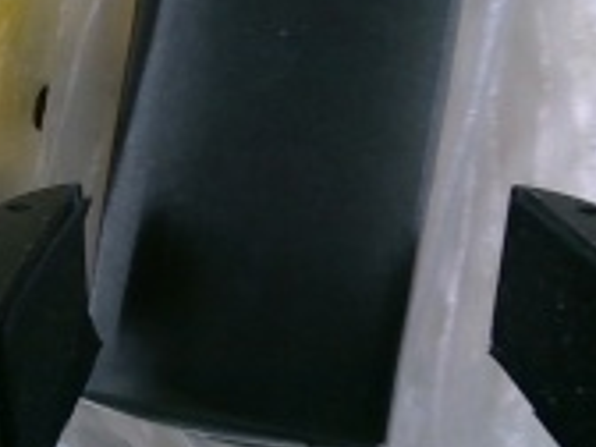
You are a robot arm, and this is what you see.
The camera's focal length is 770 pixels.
estimated depth of the point at <200, 317> - 11.7 centimetres.
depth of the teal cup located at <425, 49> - Not found.
the box located at <289, 136> distance to camera - 11.1 centimetres.
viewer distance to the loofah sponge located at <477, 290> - Can't see any loofah sponge.
the point at <207, 207> distance to camera - 11.0 centimetres.
